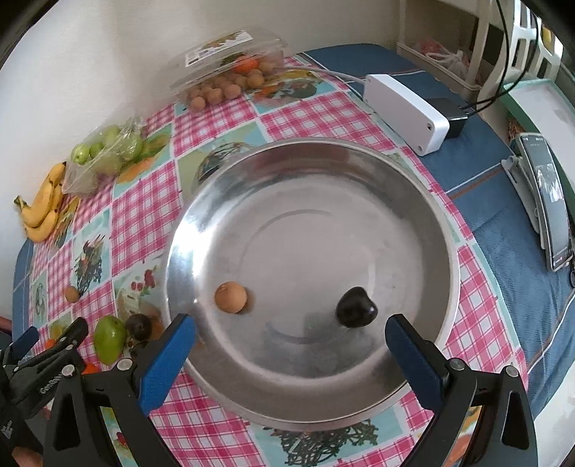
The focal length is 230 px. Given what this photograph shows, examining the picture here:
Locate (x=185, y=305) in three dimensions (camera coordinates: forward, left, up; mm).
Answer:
(170, 85, -58)

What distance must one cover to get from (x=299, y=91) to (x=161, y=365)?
0.333 meters

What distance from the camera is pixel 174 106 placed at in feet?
1.133

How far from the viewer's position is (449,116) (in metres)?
0.185

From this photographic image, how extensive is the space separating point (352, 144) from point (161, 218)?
215 mm

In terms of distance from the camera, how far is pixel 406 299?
0.511 ft

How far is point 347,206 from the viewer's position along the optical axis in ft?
0.647

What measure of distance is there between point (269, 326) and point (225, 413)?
3.49 inches

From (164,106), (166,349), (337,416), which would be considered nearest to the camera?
(166,349)

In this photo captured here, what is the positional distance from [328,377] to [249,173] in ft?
0.610

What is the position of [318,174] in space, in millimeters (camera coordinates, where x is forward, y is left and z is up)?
(209, -28, 55)

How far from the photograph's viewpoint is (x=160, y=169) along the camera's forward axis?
0.873ft

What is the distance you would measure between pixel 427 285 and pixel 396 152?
5.65 inches

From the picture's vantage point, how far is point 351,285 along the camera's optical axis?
0.171m

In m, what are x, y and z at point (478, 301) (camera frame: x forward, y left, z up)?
(0.140, -0.165, -0.055)

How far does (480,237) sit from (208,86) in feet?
1.261

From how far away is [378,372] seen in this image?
0.132 m

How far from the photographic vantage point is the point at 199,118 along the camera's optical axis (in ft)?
0.990

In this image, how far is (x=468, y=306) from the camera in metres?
0.141

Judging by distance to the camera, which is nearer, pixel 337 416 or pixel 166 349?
pixel 166 349

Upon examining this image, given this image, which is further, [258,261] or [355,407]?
[258,261]

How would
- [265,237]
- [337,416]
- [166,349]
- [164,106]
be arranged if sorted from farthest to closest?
[164,106], [265,237], [337,416], [166,349]

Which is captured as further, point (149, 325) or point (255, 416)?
point (149, 325)
